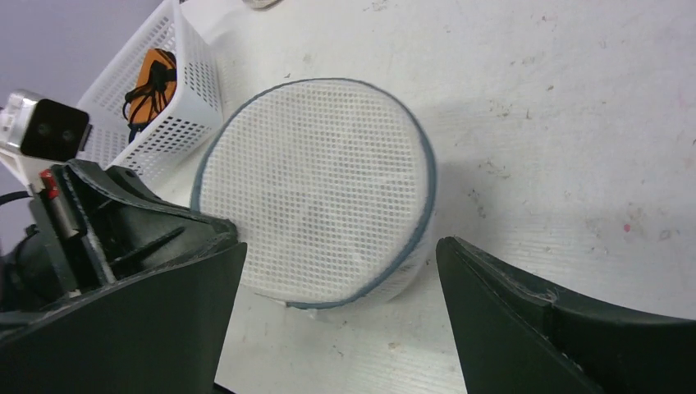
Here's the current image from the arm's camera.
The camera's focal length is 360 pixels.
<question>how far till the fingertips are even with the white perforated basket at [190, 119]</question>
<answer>34 centimetres</answer>
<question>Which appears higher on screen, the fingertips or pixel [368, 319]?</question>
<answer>the fingertips</answer>
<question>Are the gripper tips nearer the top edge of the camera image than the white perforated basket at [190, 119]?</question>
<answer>no</answer>
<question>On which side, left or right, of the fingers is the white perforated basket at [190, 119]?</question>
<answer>left</answer>
